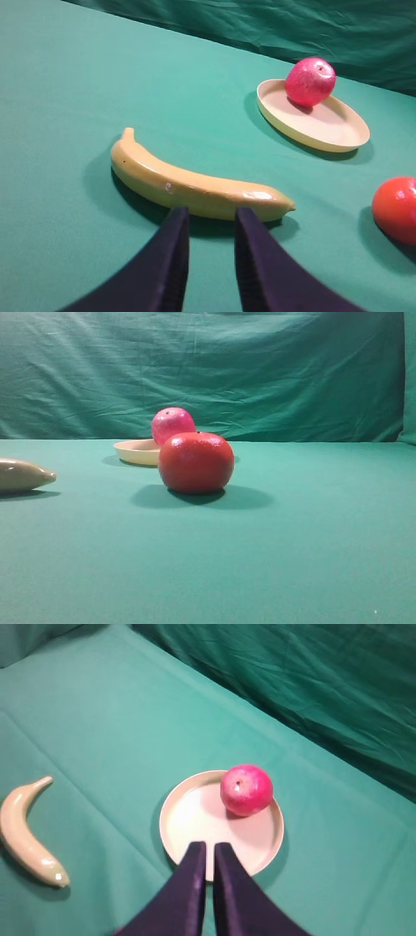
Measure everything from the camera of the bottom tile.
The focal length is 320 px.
Question: For my lab report, what is the width of the apple at (247, 790) (centimeters)? Round it. Digits only.
Answer: 7

